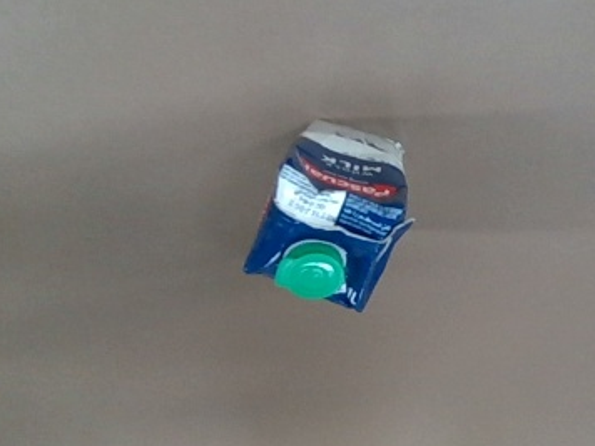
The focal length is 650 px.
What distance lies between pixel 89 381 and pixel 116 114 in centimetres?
26.2

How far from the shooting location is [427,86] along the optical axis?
0.488 m

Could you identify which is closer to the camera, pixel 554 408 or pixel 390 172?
pixel 390 172

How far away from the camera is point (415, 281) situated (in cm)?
54.1

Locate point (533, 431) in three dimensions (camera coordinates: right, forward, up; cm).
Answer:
(21.9, 56.9, -19.3)

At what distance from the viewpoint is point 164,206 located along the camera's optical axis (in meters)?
0.559

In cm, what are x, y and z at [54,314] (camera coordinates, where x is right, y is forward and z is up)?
(-22.2, 61.4, -8.6)

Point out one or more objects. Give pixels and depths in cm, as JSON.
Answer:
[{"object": "milk", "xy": [328, 217], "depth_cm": 32.3}]

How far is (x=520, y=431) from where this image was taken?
57.2 centimetres

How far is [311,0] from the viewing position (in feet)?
1.590

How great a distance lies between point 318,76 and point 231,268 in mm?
180

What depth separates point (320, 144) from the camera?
40.6 cm

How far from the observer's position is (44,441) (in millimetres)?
668

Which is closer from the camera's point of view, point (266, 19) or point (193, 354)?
point (266, 19)

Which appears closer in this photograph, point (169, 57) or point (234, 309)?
point (169, 57)

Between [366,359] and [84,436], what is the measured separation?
302 mm

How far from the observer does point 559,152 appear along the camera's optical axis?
486mm

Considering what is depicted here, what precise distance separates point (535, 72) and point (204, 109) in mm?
255
